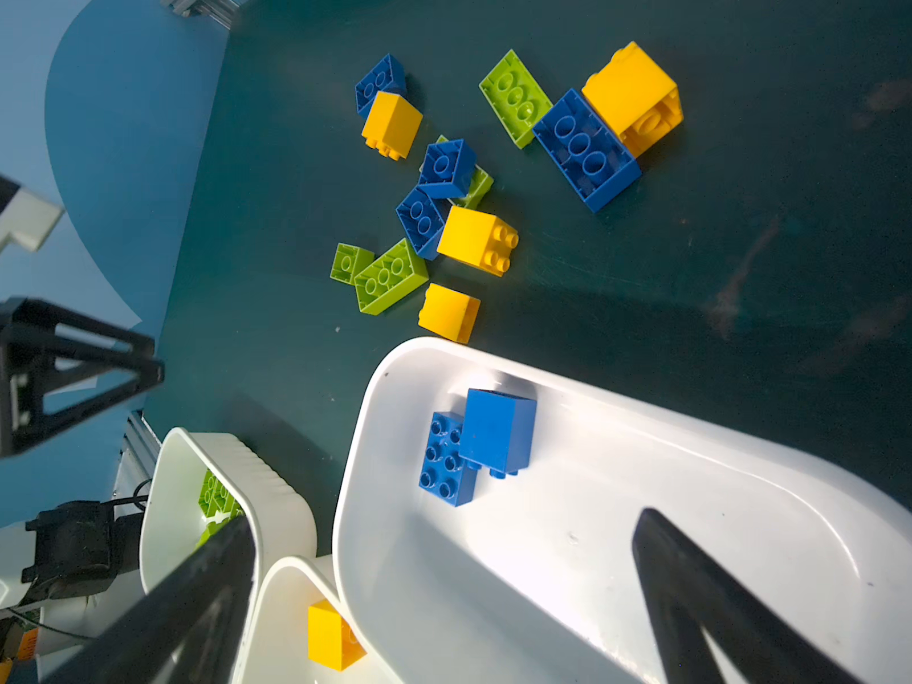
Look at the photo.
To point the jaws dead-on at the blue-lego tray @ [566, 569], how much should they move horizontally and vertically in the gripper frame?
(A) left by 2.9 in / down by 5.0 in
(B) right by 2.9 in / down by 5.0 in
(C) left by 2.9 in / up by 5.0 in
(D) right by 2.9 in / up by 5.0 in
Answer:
(B) right by 2.9 in / down by 5.0 in
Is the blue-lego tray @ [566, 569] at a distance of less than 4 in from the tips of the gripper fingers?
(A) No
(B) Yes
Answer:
(A) No
